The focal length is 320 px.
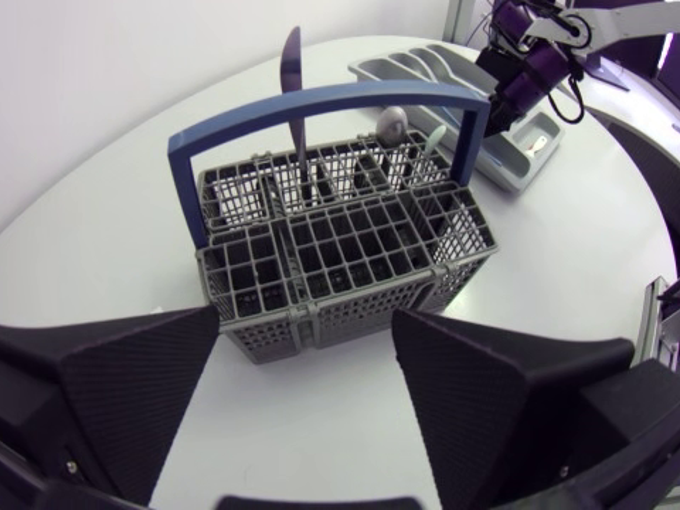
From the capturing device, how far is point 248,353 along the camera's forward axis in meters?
0.25

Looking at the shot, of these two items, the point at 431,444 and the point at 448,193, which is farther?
the point at 448,193

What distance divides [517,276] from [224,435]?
0.37m

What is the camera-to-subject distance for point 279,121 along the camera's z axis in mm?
152

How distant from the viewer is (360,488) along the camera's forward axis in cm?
23.3

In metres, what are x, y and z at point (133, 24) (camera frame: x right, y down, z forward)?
(-0.343, -0.383, 0.351)

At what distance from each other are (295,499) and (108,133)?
24.84 inches

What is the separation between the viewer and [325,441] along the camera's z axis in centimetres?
25.6

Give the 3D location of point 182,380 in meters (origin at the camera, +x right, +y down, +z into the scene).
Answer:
(-0.042, 0.035, 0.076)

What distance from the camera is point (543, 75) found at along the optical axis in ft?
0.98

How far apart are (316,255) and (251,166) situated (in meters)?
0.11

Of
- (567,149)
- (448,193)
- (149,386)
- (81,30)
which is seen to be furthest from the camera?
(567,149)

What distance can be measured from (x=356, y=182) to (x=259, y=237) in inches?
3.81

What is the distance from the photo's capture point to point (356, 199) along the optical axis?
244 millimetres

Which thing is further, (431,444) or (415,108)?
(415,108)

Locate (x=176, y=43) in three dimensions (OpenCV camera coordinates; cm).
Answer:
(-29.8, -38.9, 44.1)

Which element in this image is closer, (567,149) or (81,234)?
(81,234)

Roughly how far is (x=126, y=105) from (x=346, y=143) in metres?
0.46

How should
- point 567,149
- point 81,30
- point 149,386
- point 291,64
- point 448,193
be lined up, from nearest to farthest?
point 149,386
point 291,64
point 448,193
point 81,30
point 567,149

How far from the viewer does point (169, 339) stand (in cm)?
7.0

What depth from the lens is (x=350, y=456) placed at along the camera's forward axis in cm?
24.9

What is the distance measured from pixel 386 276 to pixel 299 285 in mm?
61

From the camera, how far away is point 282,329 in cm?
22.7
